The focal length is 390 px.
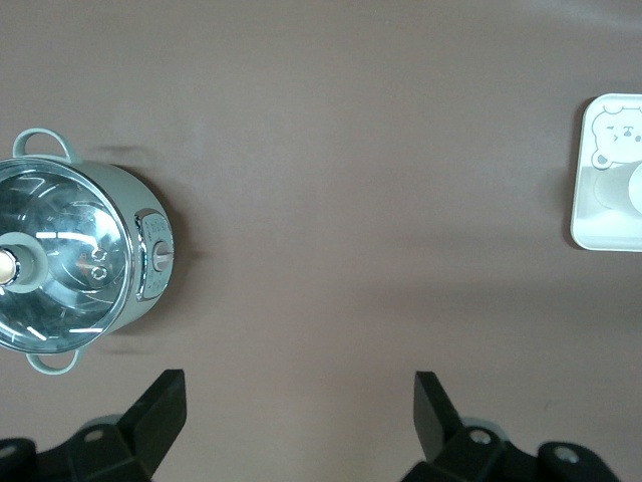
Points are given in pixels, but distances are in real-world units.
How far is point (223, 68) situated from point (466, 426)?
0.578 m

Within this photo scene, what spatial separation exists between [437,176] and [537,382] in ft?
1.175

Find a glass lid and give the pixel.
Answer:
[70,267]

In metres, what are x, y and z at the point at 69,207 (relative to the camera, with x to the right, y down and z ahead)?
(-0.345, -0.052, 0.523)

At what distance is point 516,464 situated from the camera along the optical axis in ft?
0.329

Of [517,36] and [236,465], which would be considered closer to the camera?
[517,36]

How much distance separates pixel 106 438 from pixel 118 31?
24.89 inches

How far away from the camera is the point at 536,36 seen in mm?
545

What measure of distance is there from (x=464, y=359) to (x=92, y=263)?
0.562m

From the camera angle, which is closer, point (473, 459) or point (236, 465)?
point (473, 459)

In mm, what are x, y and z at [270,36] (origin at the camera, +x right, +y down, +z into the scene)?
(-77, -300, 556)

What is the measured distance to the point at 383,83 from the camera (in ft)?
1.834

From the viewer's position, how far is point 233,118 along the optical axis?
572mm

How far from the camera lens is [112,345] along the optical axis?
620mm

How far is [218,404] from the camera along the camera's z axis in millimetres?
626

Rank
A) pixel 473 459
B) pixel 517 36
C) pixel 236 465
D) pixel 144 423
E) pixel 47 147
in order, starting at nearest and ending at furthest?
pixel 473 459 < pixel 144 423 < pixel 517 36 < pixel 47 147 < pixel 236 465

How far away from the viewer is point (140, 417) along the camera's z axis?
0.116m

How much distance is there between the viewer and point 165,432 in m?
0.133

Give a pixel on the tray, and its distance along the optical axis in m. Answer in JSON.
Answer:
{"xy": [605, 202], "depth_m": 0.549}
